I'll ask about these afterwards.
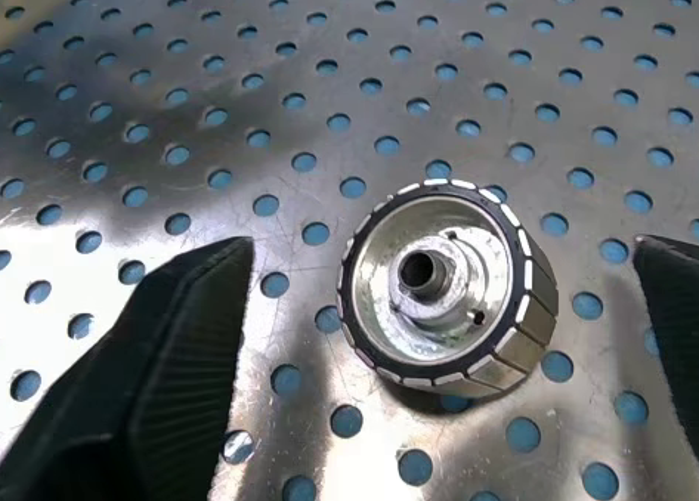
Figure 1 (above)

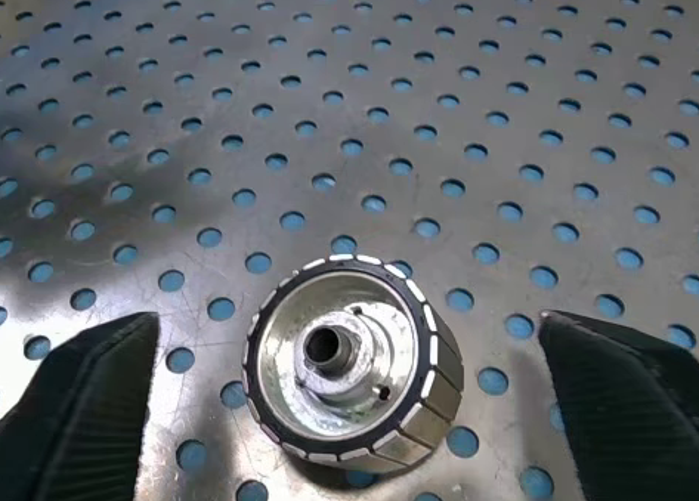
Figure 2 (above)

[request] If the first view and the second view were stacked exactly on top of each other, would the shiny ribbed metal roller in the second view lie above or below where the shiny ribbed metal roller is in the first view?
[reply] below
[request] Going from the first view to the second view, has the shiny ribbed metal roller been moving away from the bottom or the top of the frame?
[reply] the top
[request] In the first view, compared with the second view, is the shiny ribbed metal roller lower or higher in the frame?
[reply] higher
